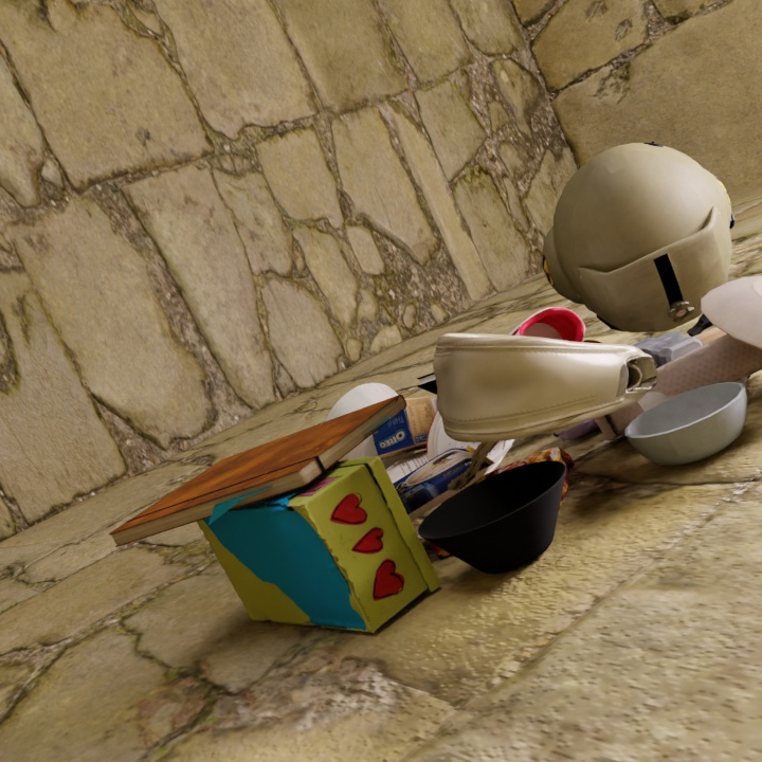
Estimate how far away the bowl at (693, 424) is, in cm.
81.5
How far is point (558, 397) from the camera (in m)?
0.80
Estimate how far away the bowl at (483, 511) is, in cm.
75.1
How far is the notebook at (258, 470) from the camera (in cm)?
84.4
